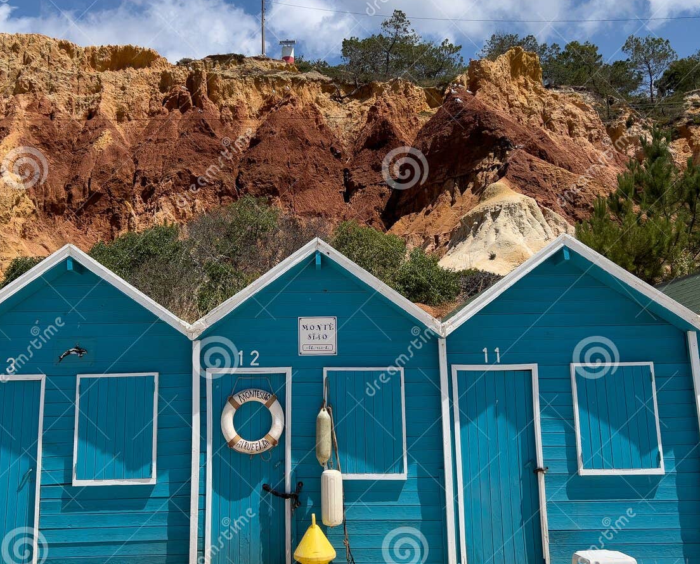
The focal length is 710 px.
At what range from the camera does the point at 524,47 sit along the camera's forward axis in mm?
53965

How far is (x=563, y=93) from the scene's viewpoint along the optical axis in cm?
4948

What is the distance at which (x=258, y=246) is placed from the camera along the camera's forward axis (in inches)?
1347

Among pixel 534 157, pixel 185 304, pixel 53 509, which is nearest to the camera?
pixel 53 509

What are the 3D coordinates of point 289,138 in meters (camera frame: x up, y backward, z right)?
(9.58, -47.17, -4.06)

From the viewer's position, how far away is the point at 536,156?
1651 inches

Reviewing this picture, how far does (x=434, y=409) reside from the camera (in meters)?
9.08

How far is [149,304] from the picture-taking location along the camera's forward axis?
891cm

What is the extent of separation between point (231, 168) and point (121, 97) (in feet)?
32.2

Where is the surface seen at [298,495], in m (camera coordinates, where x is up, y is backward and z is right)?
(-2.66, -8.81, -0.64)

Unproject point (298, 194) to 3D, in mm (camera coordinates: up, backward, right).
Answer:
(5601, -45451, -3297)

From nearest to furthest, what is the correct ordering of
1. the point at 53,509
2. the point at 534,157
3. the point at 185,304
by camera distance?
the point at 53,509 < the point at 185,304 < the point at 534,157

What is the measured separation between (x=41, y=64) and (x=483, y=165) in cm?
3073

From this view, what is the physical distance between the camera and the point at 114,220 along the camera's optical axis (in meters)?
43.7

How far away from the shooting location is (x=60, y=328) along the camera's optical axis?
901 centimetres

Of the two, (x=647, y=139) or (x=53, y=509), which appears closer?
(x=53, y=509)

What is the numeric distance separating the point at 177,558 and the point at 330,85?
153 feet

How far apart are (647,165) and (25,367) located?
22428 millimetres

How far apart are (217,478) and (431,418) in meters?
2.79

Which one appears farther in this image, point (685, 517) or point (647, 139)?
point (647, 139)

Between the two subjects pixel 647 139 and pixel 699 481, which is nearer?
pixel 699 481

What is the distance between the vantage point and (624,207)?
77.6ft

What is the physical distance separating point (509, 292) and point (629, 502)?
298 cm
